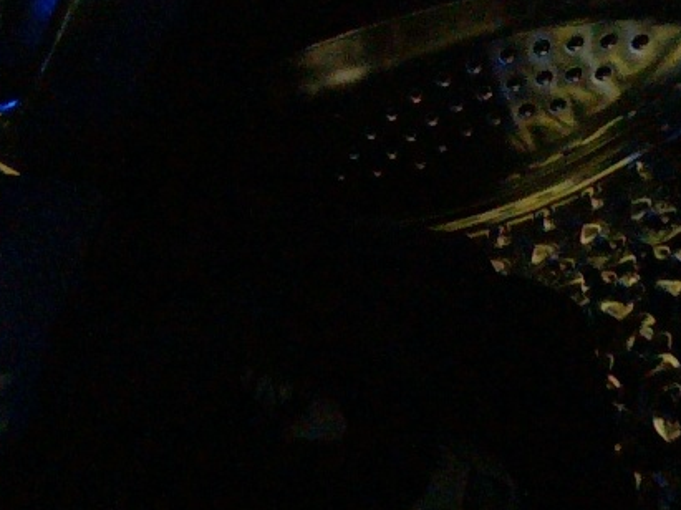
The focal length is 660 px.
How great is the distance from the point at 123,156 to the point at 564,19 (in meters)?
0.242

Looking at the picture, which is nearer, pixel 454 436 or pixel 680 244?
pixel 454 436

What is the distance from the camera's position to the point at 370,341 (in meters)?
0.289

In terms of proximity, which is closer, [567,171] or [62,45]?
[62,45]

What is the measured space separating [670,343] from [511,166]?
0.145 metres

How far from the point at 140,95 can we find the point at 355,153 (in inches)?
5.01

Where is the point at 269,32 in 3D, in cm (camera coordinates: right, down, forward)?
(-3.3, -10.5, 31.3)

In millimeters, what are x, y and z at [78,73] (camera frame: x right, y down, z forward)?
(-127, -88, 323)

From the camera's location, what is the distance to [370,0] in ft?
1.004

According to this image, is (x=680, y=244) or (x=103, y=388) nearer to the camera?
(x=103, y=388)

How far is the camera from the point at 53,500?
0.244ft

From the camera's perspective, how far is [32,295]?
1.020ft

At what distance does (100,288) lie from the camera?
12.17 inches

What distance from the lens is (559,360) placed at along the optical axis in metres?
0.297

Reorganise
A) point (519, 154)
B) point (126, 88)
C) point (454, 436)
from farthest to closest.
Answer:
point (519, 154) → point (126, 88) → point (454, 436)

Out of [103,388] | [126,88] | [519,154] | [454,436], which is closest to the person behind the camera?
[103,388]

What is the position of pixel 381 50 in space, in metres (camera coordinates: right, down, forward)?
(0.021, -0.103, 0.333)

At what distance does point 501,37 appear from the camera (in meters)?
0.341

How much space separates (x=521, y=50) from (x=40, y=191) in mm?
266

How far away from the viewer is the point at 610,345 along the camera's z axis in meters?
0.342

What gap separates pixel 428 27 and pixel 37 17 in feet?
0.595

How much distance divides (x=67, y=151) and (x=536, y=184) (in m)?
0.276

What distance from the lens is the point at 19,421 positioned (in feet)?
0.872
